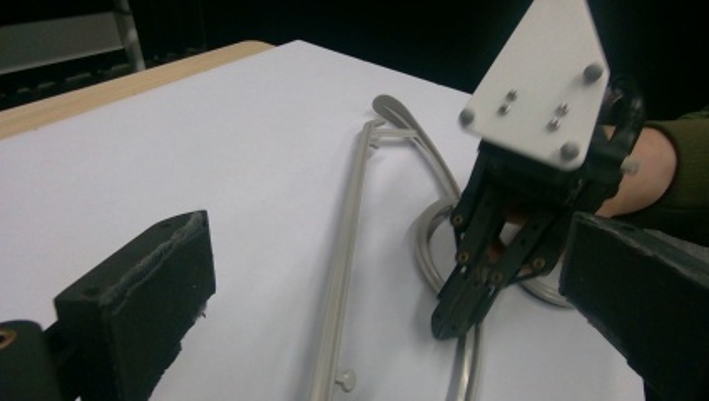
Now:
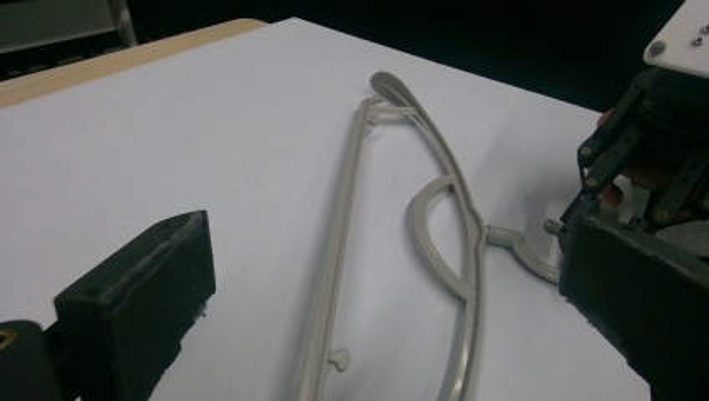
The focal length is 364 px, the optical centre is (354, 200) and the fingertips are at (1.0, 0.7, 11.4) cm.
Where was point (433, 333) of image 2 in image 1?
[435, 354]
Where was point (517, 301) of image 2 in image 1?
[516, 322]
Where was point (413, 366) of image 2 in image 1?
[416, 387]
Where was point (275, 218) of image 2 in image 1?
[279, 238]
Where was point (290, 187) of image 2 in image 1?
[294, 209]
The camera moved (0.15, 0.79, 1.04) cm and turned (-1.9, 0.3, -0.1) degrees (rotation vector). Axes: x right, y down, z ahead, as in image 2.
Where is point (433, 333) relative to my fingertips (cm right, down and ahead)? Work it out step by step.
Same point in image 1: (435, 354)
Lens distortion: small
Corrected for the turn = (435, 354) rotated by (1.9, -0.3, 0.1) degrees = (432, 340)
Shift in y = 340 − 333 = 7 px, too small to triangulate
Depth ≈ 20.6 cm
Right of the camera = (x − centre x) × depth ÷ focal length = (433 − 354) × 20.6 ÷ 364 = 4.5 cm
Down from the camera = (y − centre y) × depth ÷ focal length = (333 − 200) × 20.6 ÷ 364 = 7.5 cm
Offset = (right, down, depth) − fingertips = (4.5, 7.5, 20.6) − (1.0, 0.7, 11.4) = (3.5, 6.8, 9.2) cm
Between the fingers? no
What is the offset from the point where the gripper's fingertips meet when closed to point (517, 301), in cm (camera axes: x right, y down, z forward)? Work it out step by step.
Same point in image 1: (516, 322)
Lens distortion: small
Corrected for the turn = (516, 322) rotated by (1.9, -0.3, 0.1) degrees = (512, 309)
Shift in y = 309 − 301 = 8 px, too small to triangulate
Depth ≈ 23.0 cm
Right of the camera = (x − centre x) × depth ÷ focal length = (517 − 354) × 23.0 ÷ 364 = 10.3 cm
Down from the camera = (y − centre y) × depth ÷ focal length = (301 − 200) × 23.0 ÷ 364 = 6.4 cm
Offset = (right, down, depth) − fingertips = (10.3, 6.4, 23.0) − (1.0, 0.7, 11.4) = (9.3, 5.7, 11.6) cm
Between the fingers? no
